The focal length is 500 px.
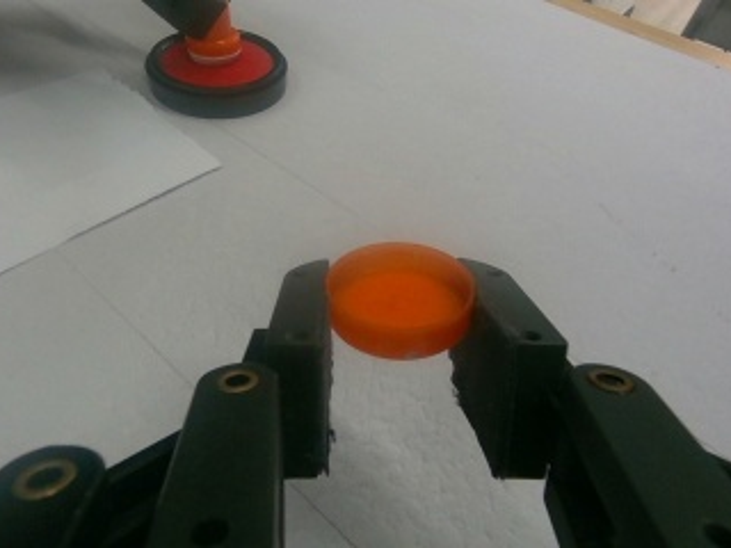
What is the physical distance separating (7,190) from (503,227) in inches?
7.70

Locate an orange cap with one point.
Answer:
(398, 300)

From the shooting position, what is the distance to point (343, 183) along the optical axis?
0.21m

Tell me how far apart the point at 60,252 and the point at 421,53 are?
9.06 inches

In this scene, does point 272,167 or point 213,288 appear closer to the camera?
point 213,288

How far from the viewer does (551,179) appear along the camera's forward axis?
0.23 metres

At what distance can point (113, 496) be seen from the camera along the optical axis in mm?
60

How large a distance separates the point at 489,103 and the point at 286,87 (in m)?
0.11

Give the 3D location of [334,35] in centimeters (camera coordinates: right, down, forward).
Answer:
(-1.9, -14.7, 30.4)

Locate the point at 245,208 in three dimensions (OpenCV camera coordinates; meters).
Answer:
(-0.047, -0.026, 0.194)

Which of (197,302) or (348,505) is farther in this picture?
(197,302)

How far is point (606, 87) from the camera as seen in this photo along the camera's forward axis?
0.988 feet

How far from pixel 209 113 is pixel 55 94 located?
7.4 centimetres

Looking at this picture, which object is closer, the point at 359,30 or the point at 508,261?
the point at 508,261

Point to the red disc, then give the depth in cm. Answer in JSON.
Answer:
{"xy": [215, 71], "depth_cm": 23.7}

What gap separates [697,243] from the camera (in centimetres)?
21.6

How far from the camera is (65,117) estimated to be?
8.60 inches

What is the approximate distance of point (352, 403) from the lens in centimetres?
14.7

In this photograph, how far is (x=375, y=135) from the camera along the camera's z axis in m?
0.24
